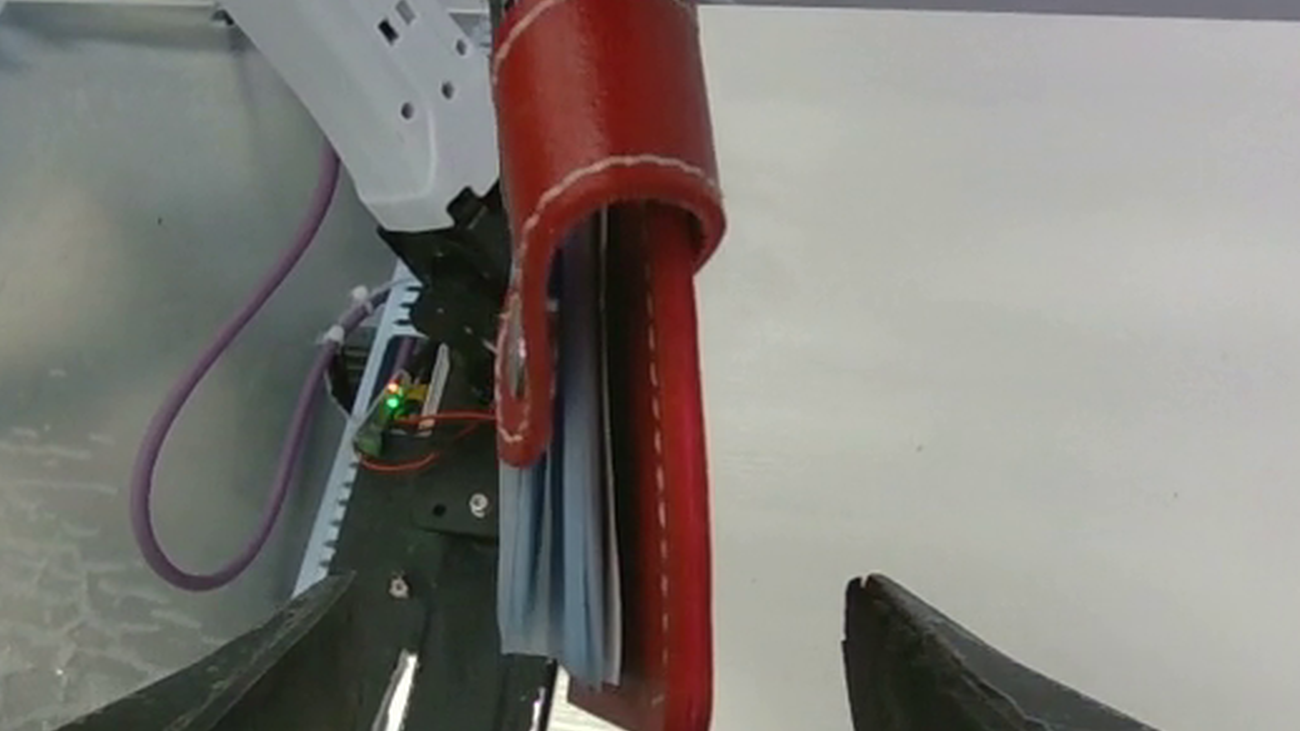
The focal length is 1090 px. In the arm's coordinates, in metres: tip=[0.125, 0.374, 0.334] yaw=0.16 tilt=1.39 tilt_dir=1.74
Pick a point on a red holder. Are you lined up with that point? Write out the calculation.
Red holder: at (601, 86)
Going straight down, the gripper lands at: (602, 595)
Offset right in the image ≈ 0.008 m
Offset up in the image ≈ 0.009 m
Image right, in the arm's axes = (cos(yaw), sin(yaw)) = (cos(0.16), sin(0.16)) = (0.987, 0.159)
Image up, in the arm's axes = (-sin(yaw), cos(yaw)) = (-0.159, 0.987)
Move = offset right × image right + offset up × image up = 0.008 × (0.987, 0.159) + 0.009 × (-0.159, 0.987) = (0.006, 0.010) m
Goal = tip + move = (0.125, 0.374) + (0.006, 0.010) = (0.131, 0.384) m
Length of the move = √(0.006² + 0.010²) = 0.012 m
Lined up (within 0.02 m)? 0.012 < 0.02, so yes
